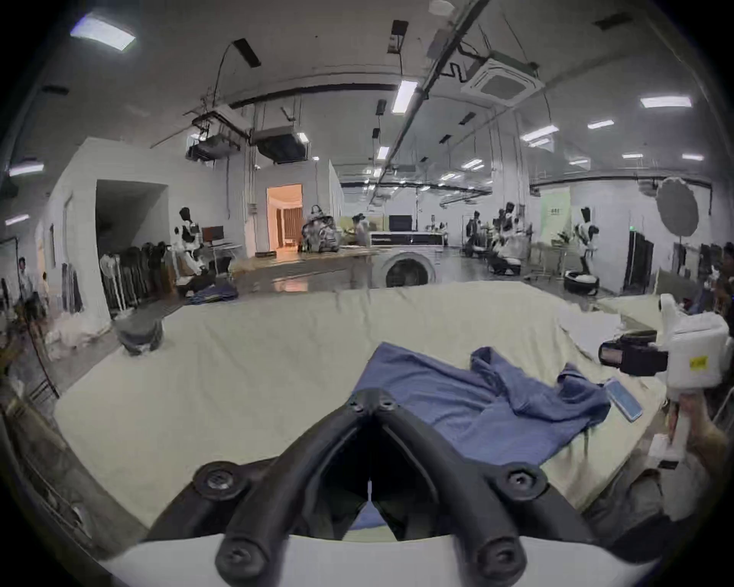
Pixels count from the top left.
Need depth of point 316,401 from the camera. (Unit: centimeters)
38.9 cm.

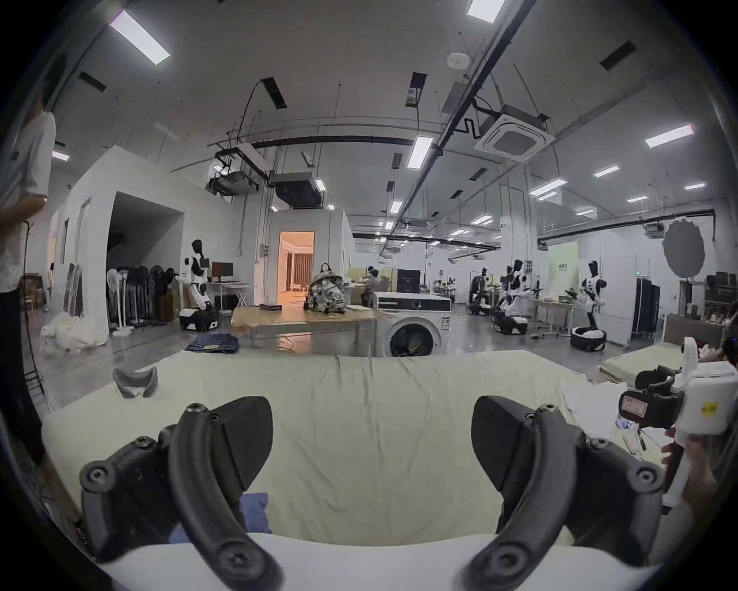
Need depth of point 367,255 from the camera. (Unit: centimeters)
835.9 cm.

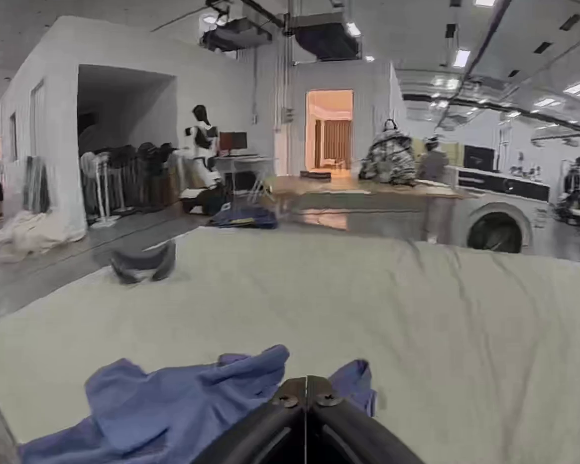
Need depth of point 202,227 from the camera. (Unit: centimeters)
106.5 cm.

